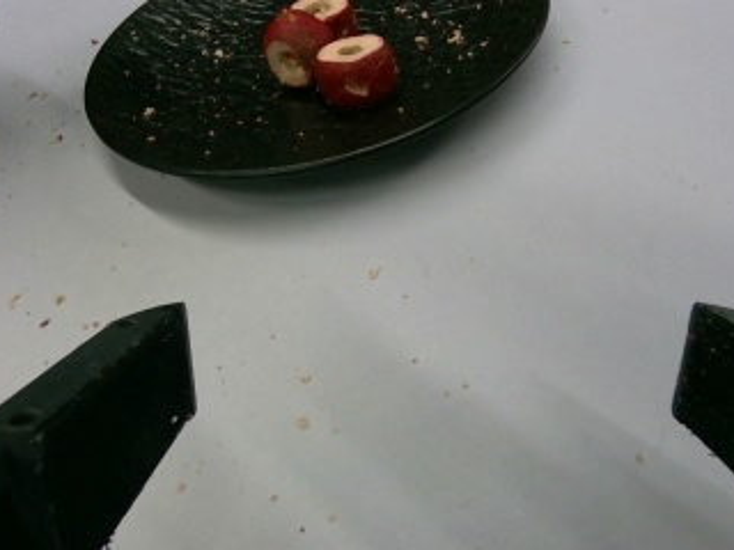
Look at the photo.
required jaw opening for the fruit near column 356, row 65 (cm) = 3
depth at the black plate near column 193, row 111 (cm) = 21
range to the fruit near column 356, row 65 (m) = 0.18
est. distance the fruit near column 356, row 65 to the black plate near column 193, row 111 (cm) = 8
